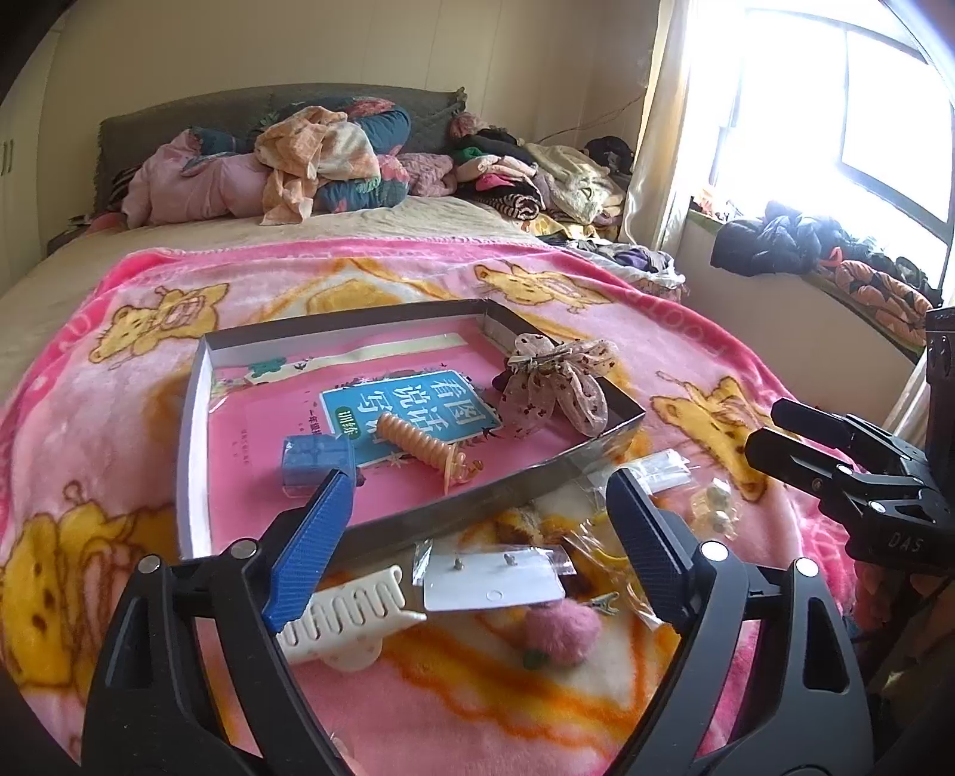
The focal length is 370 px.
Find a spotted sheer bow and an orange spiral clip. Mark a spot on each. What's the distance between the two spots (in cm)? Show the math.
Spotted sheer bow: at (554, 382), depth ≈ 24.8 cm
Orange spiral clip: at (417, 445), depth ≈ 22.8 cm
Gap in the image plane ≈ 9.9 cm
Depth gap = 24.8 - 22.8 = 2.0 cm
Distance = √(gap in the image plane² + depth gap²) = √(9.9² + 2.0²) = 10.1 cm
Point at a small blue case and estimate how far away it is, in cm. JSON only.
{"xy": [314, 462], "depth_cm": 18.7}
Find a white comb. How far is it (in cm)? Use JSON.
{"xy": [346, 615], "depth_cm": 11.6}
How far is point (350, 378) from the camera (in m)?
0.30
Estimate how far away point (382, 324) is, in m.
0.35
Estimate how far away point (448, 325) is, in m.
0.39
